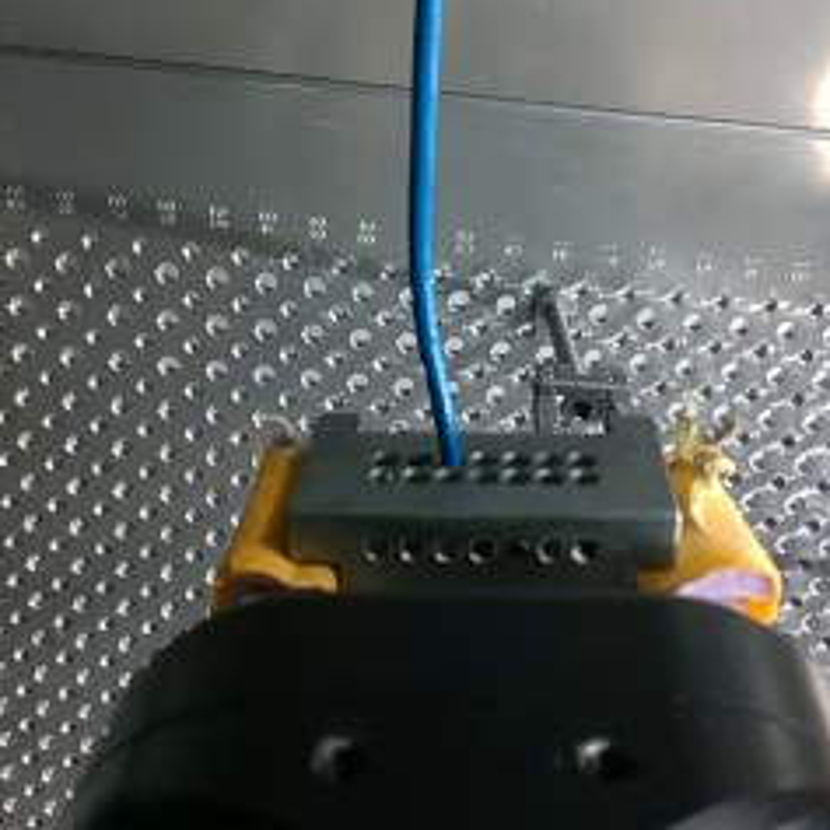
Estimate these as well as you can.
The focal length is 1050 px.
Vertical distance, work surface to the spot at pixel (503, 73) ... 0 mm
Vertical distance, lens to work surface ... 426 mm
